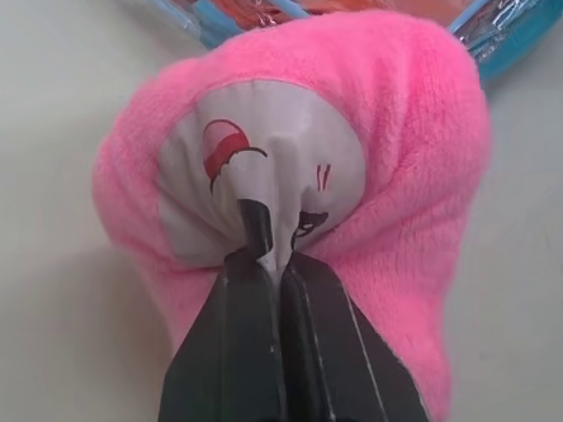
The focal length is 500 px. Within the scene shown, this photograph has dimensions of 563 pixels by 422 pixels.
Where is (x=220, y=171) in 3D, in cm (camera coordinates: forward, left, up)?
(8.5, 1.1, 0.7)

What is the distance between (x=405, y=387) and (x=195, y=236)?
4.9 centimetres

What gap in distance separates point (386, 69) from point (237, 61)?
29mm

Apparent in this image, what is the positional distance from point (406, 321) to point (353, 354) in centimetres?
4.1

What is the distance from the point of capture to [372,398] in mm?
61

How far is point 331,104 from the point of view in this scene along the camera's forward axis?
0.094 m

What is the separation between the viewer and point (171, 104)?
93 mm

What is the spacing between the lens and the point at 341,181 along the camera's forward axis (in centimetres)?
9.4

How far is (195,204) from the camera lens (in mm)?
93

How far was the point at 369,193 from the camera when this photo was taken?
10.0cm

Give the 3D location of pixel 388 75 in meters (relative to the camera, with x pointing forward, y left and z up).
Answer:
(0.099, -0.020, 0.026)

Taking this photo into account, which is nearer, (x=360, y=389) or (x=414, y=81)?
(x=360, y=389)

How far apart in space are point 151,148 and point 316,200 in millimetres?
33

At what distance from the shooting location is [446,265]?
0.356 ft

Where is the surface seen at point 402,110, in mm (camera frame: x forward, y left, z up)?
(97, -22, 19)

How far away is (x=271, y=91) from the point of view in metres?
0.088

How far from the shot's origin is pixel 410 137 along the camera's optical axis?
98 mm

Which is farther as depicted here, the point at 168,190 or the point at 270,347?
the point at 168,190

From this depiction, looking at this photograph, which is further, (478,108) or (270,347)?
(478,108)

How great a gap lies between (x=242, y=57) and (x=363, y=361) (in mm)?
61

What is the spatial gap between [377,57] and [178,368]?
0.070 m
